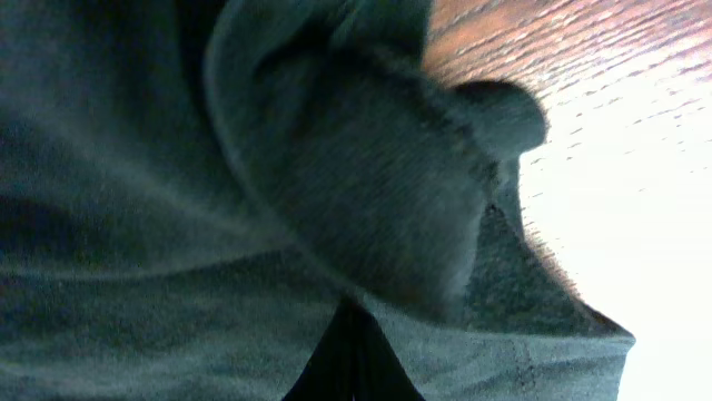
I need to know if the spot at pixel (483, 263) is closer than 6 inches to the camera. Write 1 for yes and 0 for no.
1

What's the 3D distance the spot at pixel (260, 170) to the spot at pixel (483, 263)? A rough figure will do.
~2 inches.

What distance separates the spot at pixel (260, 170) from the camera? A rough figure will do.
~3 inches.

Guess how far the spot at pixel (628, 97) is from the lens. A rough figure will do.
~3 inches.

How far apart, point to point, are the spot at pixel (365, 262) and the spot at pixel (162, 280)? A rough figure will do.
~2 inches.

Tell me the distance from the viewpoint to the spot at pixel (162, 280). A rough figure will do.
~3 inches.

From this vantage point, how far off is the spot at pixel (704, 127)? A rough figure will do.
~3 inches.

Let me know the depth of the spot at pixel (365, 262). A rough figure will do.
~3 inches.

